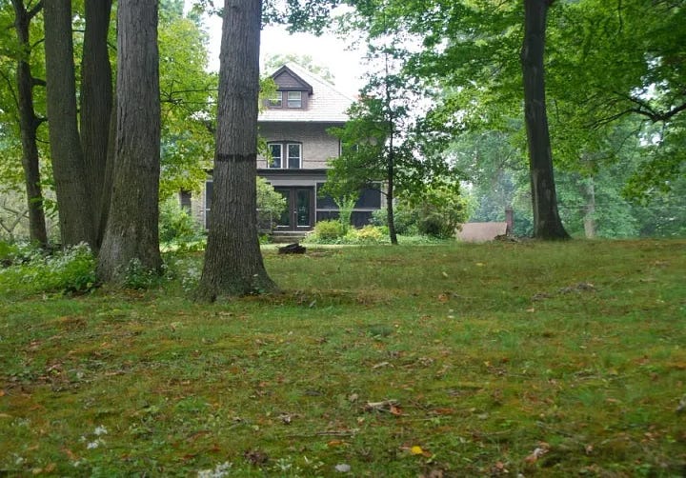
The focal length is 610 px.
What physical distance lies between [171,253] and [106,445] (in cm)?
1089

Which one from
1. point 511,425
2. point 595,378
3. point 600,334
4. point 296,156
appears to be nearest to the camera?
point 511,425

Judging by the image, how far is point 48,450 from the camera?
3086mm

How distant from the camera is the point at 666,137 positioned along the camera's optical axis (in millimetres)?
20562

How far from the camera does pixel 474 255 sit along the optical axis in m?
12.4

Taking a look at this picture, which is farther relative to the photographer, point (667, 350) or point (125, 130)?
point (125, 130)

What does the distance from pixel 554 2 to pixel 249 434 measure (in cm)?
1724

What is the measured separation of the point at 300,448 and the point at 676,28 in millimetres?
15623

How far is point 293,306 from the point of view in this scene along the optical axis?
297 inches

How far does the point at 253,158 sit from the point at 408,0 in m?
12.9

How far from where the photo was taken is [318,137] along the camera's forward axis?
38969mm

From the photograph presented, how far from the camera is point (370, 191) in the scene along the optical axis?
37.3m

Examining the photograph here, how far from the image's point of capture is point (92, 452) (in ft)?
10.0

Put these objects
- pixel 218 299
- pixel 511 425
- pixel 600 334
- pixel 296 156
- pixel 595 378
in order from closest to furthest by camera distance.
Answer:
pixel 511 425
pixel 595 378
pixel 600 334
pixel 218 299
pixel 296 156

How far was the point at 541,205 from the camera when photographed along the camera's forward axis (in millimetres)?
14883

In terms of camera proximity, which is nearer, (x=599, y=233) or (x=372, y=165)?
(x=372, y=165)

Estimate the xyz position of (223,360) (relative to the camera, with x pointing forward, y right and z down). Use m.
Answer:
(4.84, -0.95, 0.97)

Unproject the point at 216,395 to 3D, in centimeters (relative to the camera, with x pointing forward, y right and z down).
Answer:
(395, -82, 102)

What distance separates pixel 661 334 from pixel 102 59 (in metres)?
11.5

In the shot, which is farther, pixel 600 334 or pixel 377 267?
pixel 377 267

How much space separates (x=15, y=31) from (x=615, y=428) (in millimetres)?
21481

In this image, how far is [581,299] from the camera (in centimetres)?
705

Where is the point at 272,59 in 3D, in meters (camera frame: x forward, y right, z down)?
(67.06, -7.72, -19.81)
